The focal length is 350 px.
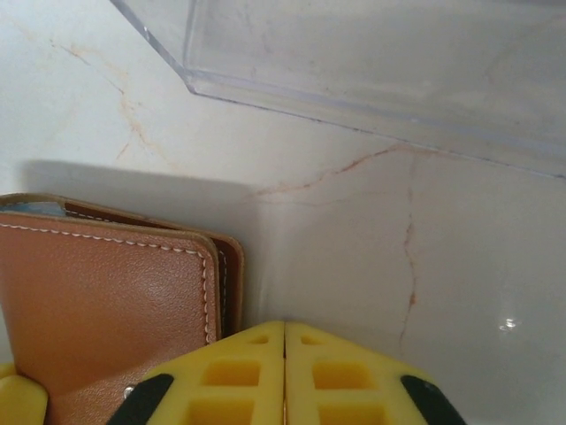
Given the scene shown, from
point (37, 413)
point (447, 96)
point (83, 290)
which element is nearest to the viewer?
point (447, 96)

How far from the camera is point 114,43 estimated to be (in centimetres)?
8.7

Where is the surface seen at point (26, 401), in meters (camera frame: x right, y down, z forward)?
(-0.080, 0.059, 0.108)

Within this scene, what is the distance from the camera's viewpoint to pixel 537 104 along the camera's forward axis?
0.212ft

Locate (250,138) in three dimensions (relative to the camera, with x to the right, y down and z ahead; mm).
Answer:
(-7, -18, 83)

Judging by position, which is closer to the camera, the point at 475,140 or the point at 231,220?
the point at 475,140

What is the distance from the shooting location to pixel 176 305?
8.0 cm

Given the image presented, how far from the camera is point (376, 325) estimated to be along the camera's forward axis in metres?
0.084

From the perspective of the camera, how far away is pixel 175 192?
9.2cm

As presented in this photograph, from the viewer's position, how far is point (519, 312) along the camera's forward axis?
2.92 inches

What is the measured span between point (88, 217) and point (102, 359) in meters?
0.040

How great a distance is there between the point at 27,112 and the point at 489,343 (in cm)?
13.6

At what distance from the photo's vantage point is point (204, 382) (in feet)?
0.214

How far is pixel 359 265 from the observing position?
82 mm

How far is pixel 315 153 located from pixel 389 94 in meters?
0.020

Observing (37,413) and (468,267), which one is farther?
(37,413)

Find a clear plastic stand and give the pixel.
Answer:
[399,62]
